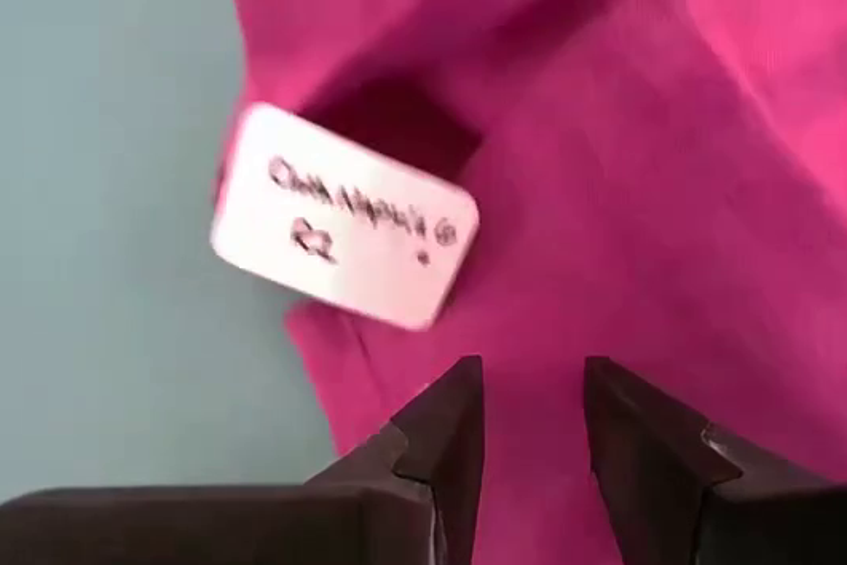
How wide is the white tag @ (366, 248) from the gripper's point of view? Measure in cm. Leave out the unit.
3.2
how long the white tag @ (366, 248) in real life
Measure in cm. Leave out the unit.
4.8
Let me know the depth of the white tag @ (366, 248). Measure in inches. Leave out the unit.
4.2
